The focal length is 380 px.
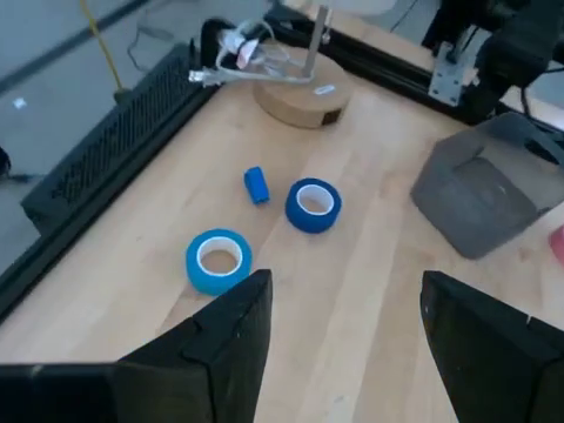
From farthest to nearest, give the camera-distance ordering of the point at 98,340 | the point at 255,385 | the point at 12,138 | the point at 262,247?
the point at 12,138
the point at 262,247
the point at 98,340
the point at 255,385

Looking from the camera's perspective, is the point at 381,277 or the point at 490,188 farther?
the point at 490,188

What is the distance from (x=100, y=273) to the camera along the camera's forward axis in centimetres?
36.5

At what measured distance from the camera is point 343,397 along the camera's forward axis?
33.6 cm

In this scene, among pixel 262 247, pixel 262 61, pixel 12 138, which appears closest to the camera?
pixel 262 247

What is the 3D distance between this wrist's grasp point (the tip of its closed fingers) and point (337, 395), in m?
0.272

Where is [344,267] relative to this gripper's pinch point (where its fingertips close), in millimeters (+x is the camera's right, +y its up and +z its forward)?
(52, -41, 306)

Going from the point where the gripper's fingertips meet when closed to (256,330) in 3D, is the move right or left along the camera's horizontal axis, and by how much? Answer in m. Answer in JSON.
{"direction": "left", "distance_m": 0.024}

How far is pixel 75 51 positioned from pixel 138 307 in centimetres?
189.7

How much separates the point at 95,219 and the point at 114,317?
0.108m

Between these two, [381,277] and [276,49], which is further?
[276,49]

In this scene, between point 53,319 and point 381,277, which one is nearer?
point 53,319

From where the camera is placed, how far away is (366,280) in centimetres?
40.9

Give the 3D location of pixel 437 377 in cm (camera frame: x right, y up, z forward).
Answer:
(15.3, -16.3, 35.9)

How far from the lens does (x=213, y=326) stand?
73 millimetres

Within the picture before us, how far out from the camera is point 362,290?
0.401 m

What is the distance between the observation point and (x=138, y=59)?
6.228ft

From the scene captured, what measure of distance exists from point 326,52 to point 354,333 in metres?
0.464

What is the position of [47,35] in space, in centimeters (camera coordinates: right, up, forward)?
(-110.3, 83.0, 187.3)

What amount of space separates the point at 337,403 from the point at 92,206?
0.300 m

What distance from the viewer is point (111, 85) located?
5.733ft

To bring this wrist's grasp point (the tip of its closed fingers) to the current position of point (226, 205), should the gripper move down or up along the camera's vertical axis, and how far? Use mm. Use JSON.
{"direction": "up", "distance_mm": 27}

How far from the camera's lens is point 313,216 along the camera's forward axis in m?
0.414

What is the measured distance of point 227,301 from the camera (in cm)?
8.5

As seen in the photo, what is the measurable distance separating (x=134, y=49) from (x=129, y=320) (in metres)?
1.917

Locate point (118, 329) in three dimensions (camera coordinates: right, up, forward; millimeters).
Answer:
(-142, -103, 339)

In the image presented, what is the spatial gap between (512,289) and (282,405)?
0.306m
